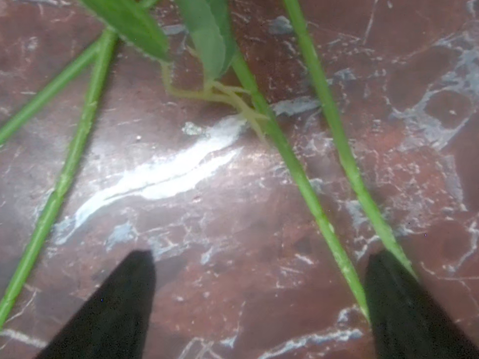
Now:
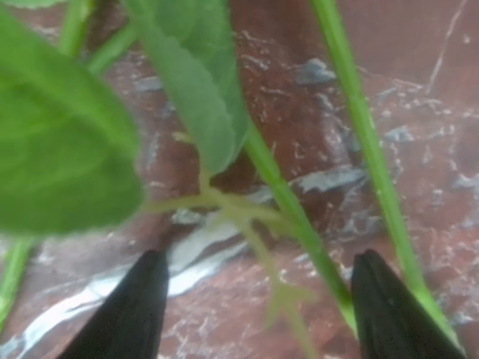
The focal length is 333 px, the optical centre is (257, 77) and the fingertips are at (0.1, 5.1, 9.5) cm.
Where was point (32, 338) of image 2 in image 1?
[80, 218]
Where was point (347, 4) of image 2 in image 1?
out of view
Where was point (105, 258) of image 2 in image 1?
[135, 157]
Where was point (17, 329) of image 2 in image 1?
[70, 210]
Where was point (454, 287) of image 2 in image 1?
[396, 202]
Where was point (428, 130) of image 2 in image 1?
[366, 72]
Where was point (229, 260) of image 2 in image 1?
[222, 166]
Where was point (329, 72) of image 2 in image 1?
[291, 25]
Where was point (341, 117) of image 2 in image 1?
[301, 59]
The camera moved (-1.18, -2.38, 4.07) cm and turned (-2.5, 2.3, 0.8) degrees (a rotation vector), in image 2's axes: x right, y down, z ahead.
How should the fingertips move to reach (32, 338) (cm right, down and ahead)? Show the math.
In image 1: (80, 218)
Lens distortion: small
With the camera's turn undone = (80, 218) rotated by (2.5, -2.3, -0.8) degrees = (68, 207)
Shift in y = 207 - 338 = -131 px
Pixels from centre = 207 - 77 = 130 px
Depth = (focal length * move down - pixels from centre * move ahead) / shift = (333 * (-2.38) - 130 * 4.07) / (-131) = (-792.54 - 529.1) / (-131) = -1321.64 / (-131) = 10.1 cm
Right of the camera: about -6.8 cm
Down from the camera: about 7.4 cm
Offset = (right, down, depth) - fingertips = (-6.8, 7.4, 10.1) - (0.1, 5.1, 9.5) = (-6.9, 2.3, 0.6) cm
Between the fingers? no
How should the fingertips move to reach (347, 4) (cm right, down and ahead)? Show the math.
In image 1: out of view, so can't triangulate
Depth by eye: about 8.8 cm
Right of the camera = (x - centre x) * depth / focal length = (347 - 257) * 8.8 / 333 = 2.4 cm
Down from the camera = (y - centre y) * depth / focal length = (4 - 77) * 8.8 / 333 = -1.9 cm
Offset = (right, down, depth) - fingertips = (2.4, -1.9, 8.8) - (0.1, 5.1, 9.5) = (2.3, -7.0, -0.7) cm
Between the fingers? no
